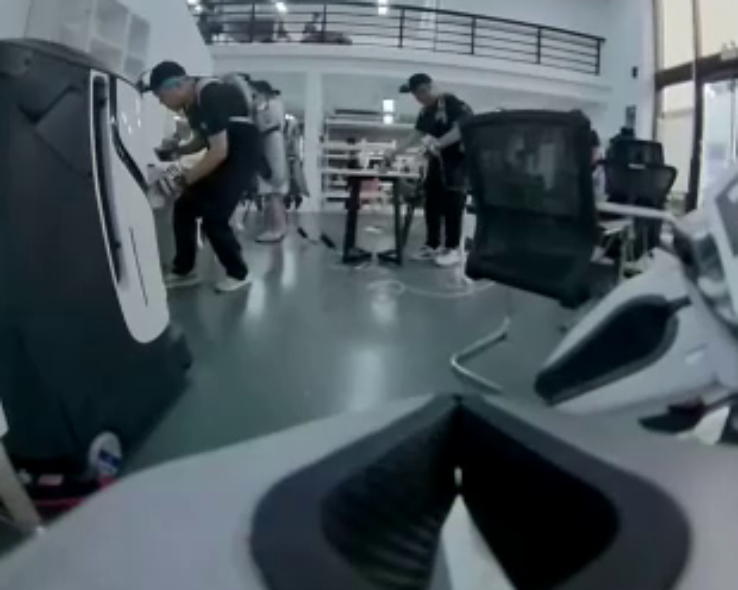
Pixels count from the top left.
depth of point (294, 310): 1978mm
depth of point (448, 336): 1690mm
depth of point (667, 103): 3788mm
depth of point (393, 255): 3001mm
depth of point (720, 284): 114mm
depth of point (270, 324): 1789mm
